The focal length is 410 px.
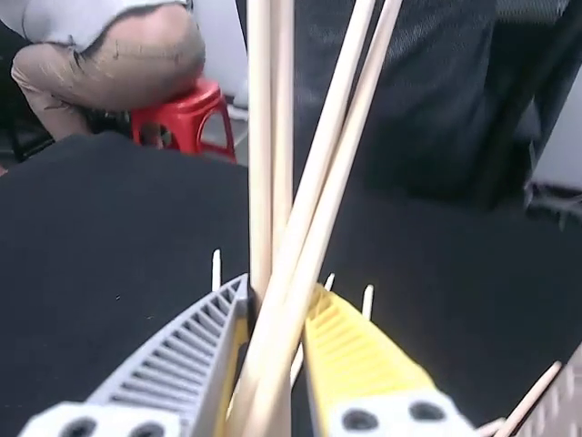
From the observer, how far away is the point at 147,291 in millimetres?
330

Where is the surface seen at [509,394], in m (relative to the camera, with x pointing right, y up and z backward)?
(0.147, -0.117, -0.267)

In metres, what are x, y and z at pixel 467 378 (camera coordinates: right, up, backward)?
(0.124, -0.109, -0.275)

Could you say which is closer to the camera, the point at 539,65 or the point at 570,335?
the point at 570,335

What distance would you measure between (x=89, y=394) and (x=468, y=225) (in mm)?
347

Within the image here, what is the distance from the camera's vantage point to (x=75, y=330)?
30.1 cm

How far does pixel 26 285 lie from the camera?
334 mm

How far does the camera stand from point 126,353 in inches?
11.32

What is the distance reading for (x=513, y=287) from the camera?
1.112 feet

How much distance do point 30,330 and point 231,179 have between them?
235 millimetres

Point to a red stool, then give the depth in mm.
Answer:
[186, 113], 1353 mm

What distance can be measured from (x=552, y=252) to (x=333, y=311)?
34.7 cm

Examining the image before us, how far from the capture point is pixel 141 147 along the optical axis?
50.6 centimetres

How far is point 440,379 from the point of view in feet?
0.900

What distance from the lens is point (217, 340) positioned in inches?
3.88

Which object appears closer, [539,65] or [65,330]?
[65,330]

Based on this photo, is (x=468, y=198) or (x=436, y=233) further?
(x=468, y=198)

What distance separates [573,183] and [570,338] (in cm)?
164.6
